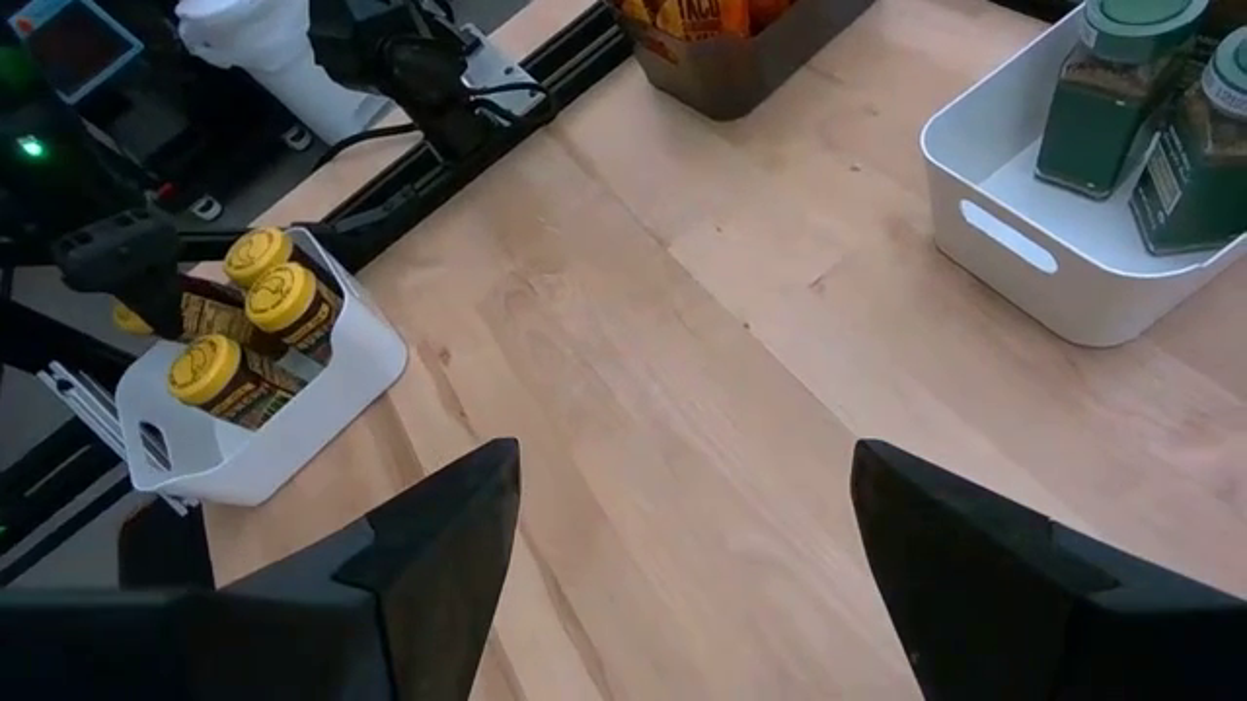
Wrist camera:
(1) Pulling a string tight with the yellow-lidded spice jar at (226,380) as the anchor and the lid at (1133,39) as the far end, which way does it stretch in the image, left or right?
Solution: right
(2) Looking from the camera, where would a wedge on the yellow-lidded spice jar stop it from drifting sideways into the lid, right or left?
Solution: right
